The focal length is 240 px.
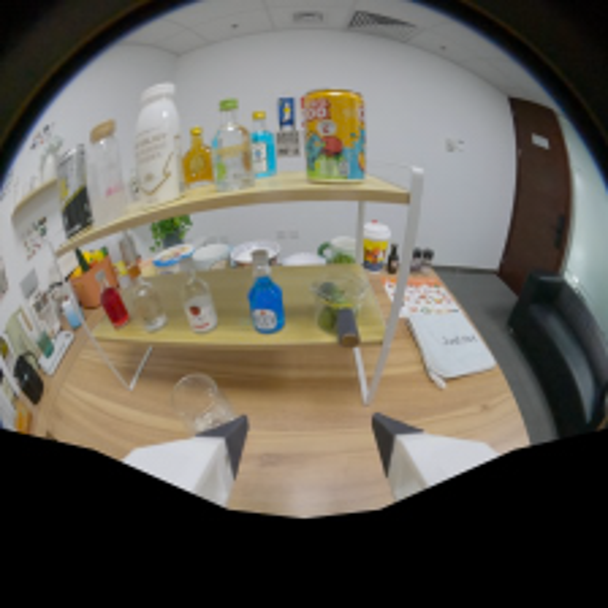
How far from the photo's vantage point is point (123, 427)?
0.303 meters

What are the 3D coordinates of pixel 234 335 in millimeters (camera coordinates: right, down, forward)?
(-87, 37, 287)

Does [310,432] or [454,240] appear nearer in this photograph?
[310,432]

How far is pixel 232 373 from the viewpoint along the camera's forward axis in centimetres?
43.1

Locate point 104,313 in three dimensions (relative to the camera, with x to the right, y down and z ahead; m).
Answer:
(-0.689, 0.027, 0.597)

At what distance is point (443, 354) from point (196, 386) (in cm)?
44.7

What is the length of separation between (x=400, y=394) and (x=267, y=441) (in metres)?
0.239

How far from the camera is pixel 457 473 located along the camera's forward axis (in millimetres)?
48

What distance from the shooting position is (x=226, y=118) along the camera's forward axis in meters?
0.158

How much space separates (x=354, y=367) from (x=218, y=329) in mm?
265

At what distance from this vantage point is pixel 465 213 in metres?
1.831

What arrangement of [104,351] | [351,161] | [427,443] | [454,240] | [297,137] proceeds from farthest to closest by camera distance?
[454,240], [297,137], [104,351], [351,161], [427,443]

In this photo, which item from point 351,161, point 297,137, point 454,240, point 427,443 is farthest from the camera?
point 454,240

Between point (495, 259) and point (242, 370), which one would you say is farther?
point (495, 259)

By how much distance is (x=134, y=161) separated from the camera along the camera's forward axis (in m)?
1.048

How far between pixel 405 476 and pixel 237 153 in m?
0.247

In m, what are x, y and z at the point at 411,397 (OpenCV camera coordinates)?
(0.190, 0.163, 0.369)

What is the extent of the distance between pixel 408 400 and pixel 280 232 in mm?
1901

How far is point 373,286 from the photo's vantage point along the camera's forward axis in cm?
66.0

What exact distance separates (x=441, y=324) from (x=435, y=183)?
189.0 centimetres

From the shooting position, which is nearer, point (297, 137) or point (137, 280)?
point (137, 280)

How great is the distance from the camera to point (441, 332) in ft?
1.533

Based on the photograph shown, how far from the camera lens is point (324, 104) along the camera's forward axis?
0.451ft
